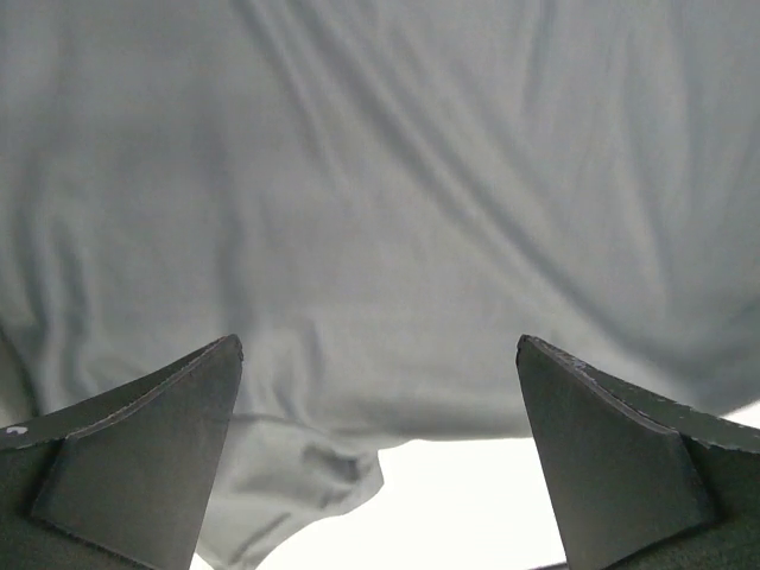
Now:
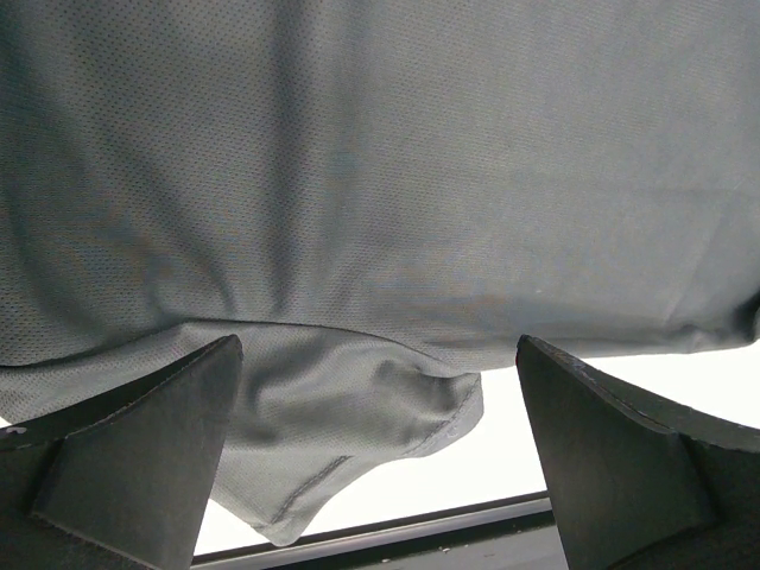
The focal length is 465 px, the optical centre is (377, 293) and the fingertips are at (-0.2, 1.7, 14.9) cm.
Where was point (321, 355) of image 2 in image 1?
[255, 437]
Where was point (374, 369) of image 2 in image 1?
[299, 451]
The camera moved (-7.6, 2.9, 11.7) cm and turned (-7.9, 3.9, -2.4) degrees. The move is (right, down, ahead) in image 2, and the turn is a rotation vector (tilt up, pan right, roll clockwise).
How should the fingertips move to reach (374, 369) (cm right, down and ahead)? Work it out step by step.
Match in image 1: (299, 451)
Lens distortion: small
Corrected for the turn = (299, 451) rotated by (7.9, -3.9, 2.4) degrees = (264, 380)
Disparity in x = 264 - 374 = -110 px
Pixels from centre = 264 - 377 = -113 px
Depth = (focal length * move right - pixels from centre * move ahead) / disparity = (465 * (-7.6) - (-113) * 11.7) / (-110) = (-3534 - (-1322.1)) / (-110) = -2211.9 / (-110) = 20.1 cm
Right of the camera = (x - centre x) * depth / focal length = (374 - 377) * 20.1 / 465 = -0.1 cm
Down from the camera = (y - centre y) * depth / focal length = (369 - 293) * 20.1 / 465 = 3.3 cm
Offset = (right, down, depth) - fingertips = (-0.1, 3.3, 20.1) - (-0.2, 1.7, 14.9) = (0.1, 1.6, 5.2) cm
Between the fingers? no
